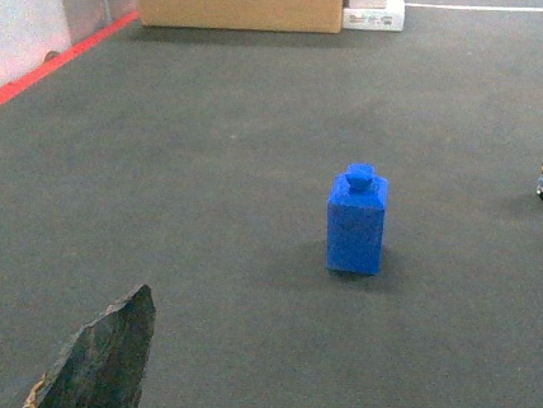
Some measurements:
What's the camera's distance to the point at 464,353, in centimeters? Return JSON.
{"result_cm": 36.3}
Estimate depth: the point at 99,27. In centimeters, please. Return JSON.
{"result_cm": 122.2}
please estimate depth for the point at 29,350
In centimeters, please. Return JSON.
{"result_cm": 39.5}
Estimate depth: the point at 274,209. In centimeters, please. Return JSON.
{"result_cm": 53.6}
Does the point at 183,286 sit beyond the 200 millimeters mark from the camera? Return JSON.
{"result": true}
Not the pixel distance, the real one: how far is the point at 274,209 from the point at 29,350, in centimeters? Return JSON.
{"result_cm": 25.0}
